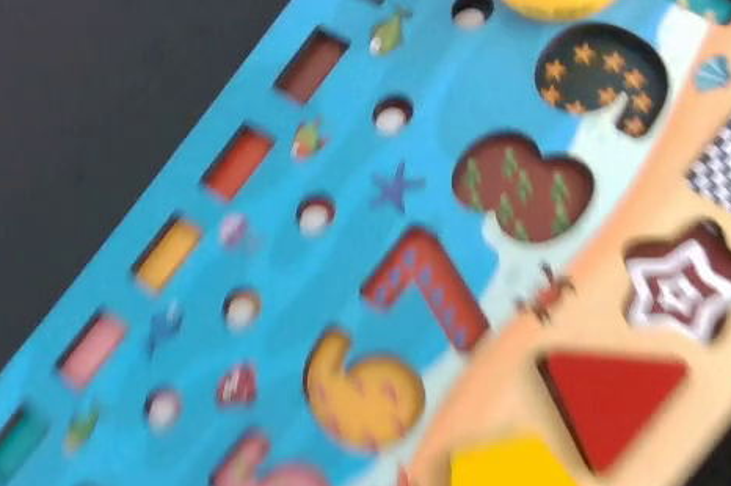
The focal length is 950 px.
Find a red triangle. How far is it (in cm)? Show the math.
Pixel: (607, 395)
Opposite edges: (563, 419), (680, 360)
Span in pixels = √((680 − 563)² + (419 − 360)²) = 131 px
Actual span ≈ 3.3 cm
Depth = focal length × actual span / span in pixels = 950 × 3.3 / 131 = 23.9 cm
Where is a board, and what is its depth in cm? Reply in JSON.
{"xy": [284, 450], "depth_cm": 27.3}
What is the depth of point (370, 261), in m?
0.282
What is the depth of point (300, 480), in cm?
27.0
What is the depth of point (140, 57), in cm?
32.8
